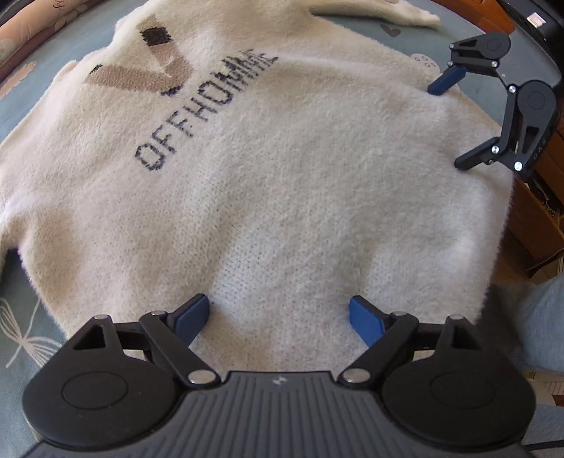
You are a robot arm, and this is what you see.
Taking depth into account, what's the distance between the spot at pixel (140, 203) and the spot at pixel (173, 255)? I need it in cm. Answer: 4.9 cm
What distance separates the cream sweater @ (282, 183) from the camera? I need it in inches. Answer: 6.9 in
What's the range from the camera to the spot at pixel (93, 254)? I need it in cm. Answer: 15.6 cm
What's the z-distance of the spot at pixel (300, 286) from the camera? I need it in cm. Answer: 15.5 cm
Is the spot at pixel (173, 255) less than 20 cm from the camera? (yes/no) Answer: Yes
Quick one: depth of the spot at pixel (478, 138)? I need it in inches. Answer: 8.0 in
